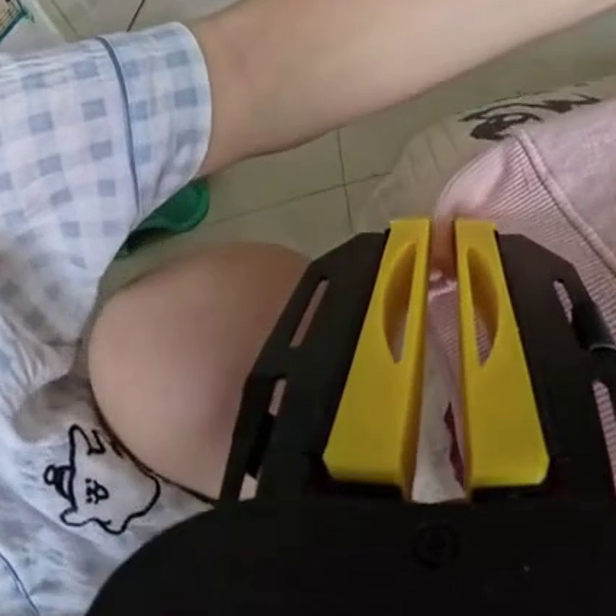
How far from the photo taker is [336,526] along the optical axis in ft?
0.177

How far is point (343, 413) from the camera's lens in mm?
73

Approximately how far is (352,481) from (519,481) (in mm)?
27

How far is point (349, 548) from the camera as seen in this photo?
2.02 inches

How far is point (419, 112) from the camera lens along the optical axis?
3.042 feet

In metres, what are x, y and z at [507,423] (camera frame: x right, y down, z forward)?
(0.032, 0.021, 0.063)

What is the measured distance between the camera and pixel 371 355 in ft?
0.265

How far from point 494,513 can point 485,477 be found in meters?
0.010

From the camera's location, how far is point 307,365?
82mm

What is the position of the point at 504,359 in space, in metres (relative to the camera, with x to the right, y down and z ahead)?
(0.037, 0.011, 0.072)

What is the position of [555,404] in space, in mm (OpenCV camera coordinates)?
(42, 19, 62)

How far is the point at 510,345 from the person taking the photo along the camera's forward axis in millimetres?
73

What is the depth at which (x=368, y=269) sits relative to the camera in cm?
9.9

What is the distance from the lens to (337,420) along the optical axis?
7.2 cm

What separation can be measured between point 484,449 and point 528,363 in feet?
0.065

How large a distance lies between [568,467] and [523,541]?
1.7 centimetres
